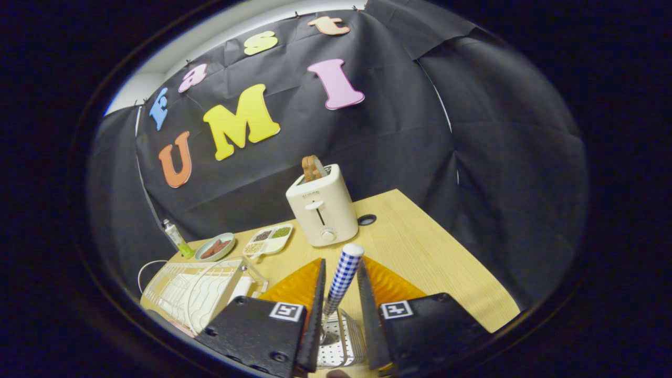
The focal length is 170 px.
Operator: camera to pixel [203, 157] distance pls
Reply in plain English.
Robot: Pixel [203, 157] appears at a camera distance of 0.587 metres.
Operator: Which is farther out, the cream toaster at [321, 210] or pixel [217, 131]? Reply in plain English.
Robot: Of the cream toaster at [321, 210] and pixel [217, 131], the more distant from the viewpoint is pixel [217, 131].
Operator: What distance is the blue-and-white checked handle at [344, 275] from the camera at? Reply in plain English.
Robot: The blue-and-white checked handle at [344, 275] appears at a camera distance of 0.096 metres.
